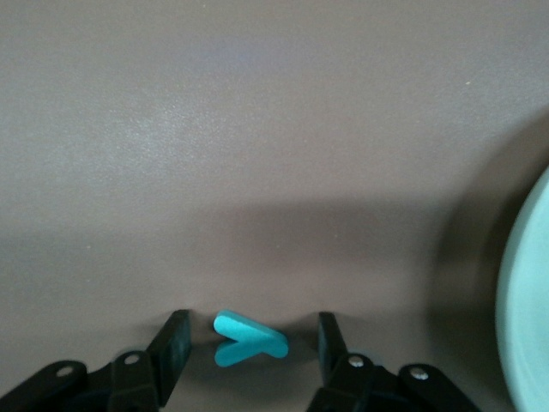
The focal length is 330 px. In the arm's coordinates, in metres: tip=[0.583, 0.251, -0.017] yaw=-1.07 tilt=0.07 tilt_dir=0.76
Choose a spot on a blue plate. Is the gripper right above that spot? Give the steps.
Blue plate: at (523, 287)
Spot straight below the gripper: (254, 328)
Error right in the picture ≈ 0.106 m
Error up in the picture ≈ 0.030 m
Picture right, in the arm's axes = (cos(yaw), sin(yaw)) = (cos(-1.07), sin(-1.07)) = (0.480, -0.877)
Picture up, in the arm's axes = (-sin(yaw), cos(yaw)) = (0.877, 0.480)
Move = error right * picture right + error up * picture up = 0.106 * (0.480, -0.877) + 0.030 * (0.877, 0.480) = (0.077, -0.079) m
New position = tip + move = (0.583, 0.251) + (0.077, -0.079) = (0.660, 0.172) m
Distance to move = sqrt(0.077^2 + (-0.079)^2) = 0.110 m
Lined up (within 0.02 m)? 0.110 >= 0.02, so no
